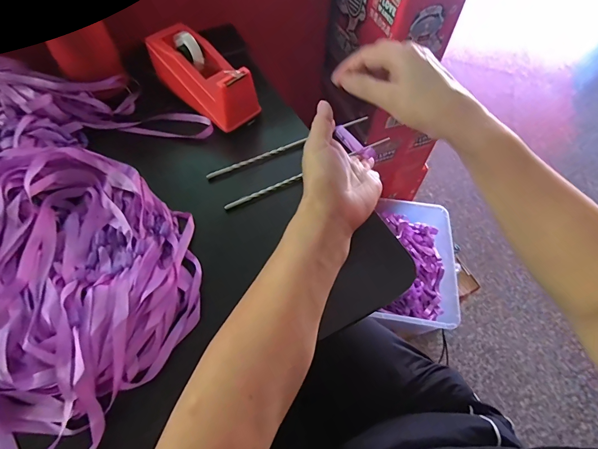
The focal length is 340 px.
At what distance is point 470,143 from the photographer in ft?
0.98

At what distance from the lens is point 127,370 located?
28.0 centimetres

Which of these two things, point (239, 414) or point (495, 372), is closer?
point (239, 414)

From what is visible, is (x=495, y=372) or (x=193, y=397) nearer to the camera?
(x=193, y=397)

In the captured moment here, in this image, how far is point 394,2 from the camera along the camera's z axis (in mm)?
493

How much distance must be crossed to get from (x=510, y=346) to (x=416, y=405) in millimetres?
867

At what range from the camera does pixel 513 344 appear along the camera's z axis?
110.5 centimetres

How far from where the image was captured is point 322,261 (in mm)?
292

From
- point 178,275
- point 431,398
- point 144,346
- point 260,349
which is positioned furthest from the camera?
point 431,398

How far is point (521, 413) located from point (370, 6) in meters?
1.14

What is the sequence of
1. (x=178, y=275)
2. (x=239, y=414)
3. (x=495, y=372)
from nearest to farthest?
(x=239, y=414) < (x=178, y=275) < (x=495, y=372)

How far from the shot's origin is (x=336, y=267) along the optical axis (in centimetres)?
30.3

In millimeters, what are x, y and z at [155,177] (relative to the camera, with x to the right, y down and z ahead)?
(-235, -78, 564)

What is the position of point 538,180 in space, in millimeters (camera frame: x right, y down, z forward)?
(206, -38, 296)

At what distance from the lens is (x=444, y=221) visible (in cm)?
84.9

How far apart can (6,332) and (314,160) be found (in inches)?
11.25

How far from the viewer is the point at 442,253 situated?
2.681 feet

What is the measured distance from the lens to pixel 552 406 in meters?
1.01

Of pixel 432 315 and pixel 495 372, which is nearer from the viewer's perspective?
pixel 432 315

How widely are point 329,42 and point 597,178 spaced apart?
5.150 feet

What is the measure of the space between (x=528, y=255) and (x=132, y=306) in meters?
0.38

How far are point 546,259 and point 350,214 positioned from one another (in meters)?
0.20

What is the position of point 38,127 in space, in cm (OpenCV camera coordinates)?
(-29.6, -10.9, 39.0)
